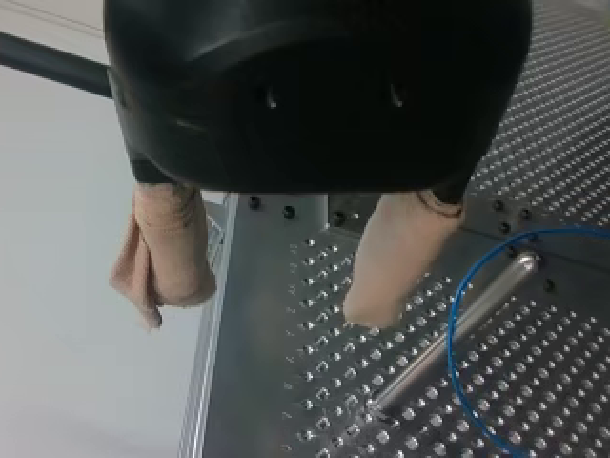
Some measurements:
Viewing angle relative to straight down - 48°
